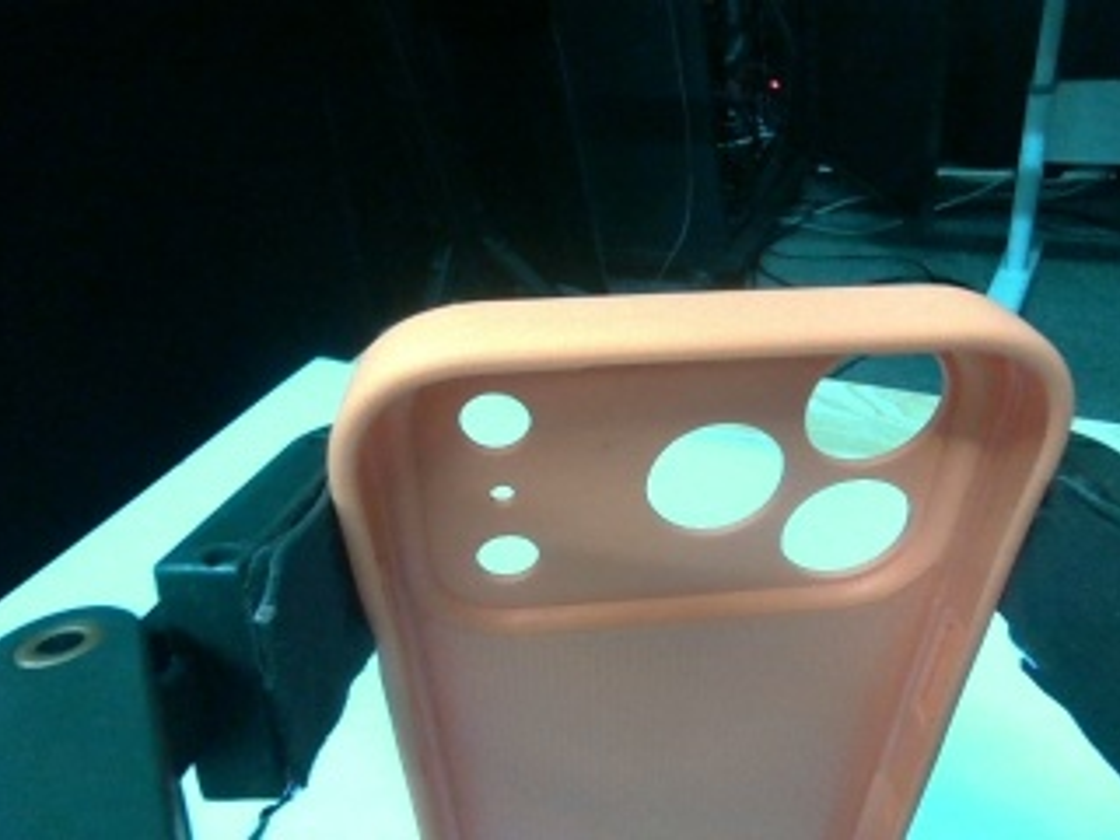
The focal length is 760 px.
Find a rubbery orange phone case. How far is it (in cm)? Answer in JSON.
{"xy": [656, 684], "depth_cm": 9.7}
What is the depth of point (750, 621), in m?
0.093
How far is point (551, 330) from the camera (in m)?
0.070
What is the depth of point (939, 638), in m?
0.093
